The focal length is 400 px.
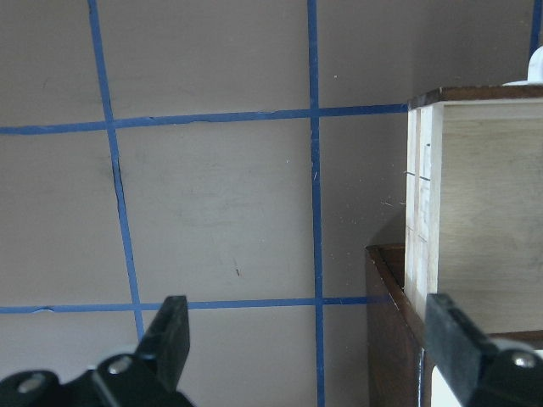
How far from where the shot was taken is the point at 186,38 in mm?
438

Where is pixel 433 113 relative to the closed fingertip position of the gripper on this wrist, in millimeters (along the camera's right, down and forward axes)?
(102, -104, 130)

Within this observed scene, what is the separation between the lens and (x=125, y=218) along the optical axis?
1.610 ft

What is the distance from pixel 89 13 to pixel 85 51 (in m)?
0.040

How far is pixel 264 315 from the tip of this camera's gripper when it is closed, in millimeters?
374

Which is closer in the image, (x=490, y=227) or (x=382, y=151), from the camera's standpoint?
(x=490, y=227)

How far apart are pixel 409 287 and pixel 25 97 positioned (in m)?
0.468

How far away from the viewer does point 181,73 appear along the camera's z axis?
447mm

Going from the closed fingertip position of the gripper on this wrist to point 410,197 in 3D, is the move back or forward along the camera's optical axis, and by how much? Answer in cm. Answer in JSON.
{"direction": "forward", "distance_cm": 19.3}

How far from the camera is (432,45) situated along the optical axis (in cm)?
43.1

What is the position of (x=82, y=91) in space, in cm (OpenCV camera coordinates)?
(-22.5, -12.7, 45.6)

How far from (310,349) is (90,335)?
297mm

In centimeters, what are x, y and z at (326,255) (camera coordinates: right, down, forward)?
(6.0, 6.6, 49.3)

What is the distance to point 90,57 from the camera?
0.446 meters

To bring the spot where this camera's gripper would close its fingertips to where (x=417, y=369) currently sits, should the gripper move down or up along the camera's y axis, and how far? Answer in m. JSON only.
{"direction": "down", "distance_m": 0.088}

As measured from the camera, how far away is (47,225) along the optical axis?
49.7 centimetres

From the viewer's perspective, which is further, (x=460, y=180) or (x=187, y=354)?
(x=460, y=180)

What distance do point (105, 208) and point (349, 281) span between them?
316 mm

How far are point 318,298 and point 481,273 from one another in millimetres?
208

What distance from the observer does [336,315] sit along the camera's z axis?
0.512 m

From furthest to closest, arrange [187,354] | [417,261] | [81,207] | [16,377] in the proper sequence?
[81,207]
[417,261]
[187,354]
[16,377]

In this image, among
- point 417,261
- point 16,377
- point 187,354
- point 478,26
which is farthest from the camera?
point 478,26

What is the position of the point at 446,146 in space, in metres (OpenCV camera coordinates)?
(0.146, -0.049, 0.344)

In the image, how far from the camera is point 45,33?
0.442 m

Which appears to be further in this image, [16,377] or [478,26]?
[478,26]

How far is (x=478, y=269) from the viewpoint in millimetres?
359

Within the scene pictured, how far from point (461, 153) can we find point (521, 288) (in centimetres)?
13.7
